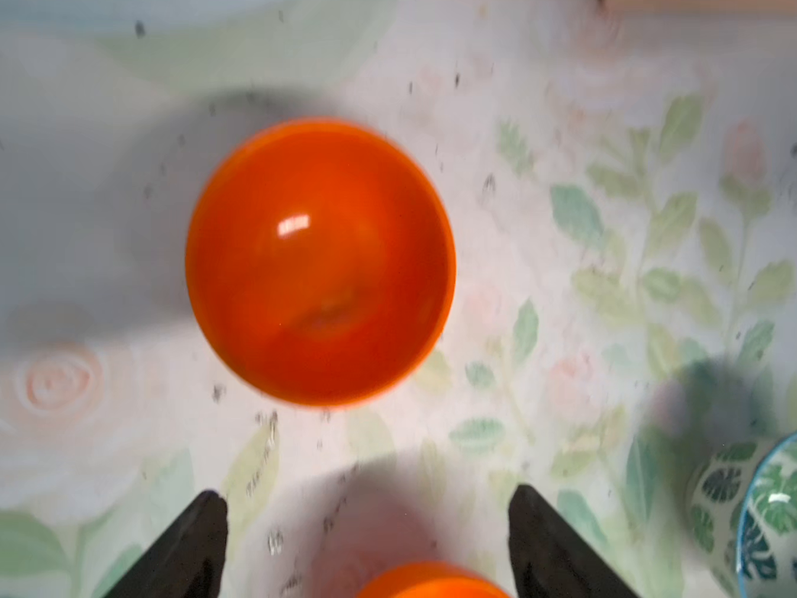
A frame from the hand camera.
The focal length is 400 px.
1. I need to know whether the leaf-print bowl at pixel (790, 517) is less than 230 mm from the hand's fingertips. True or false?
False.
